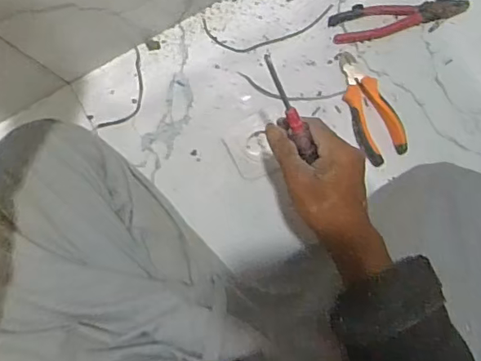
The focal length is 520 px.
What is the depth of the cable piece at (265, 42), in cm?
72.4
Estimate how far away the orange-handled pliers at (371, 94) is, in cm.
68.8
